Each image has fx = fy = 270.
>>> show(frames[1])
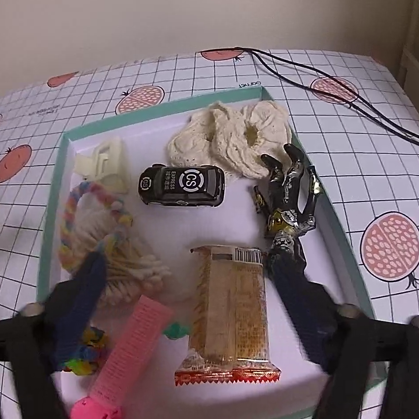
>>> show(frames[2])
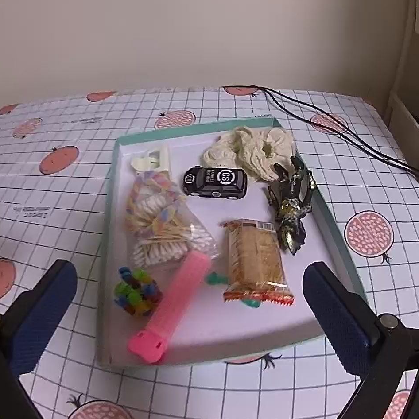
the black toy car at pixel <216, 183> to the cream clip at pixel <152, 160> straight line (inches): 3.6
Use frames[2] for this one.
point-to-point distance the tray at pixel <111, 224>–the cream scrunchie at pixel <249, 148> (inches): 7.0
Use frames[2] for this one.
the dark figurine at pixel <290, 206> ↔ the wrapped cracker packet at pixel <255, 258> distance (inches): 3.1
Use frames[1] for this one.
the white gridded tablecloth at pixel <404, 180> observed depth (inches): 8.3
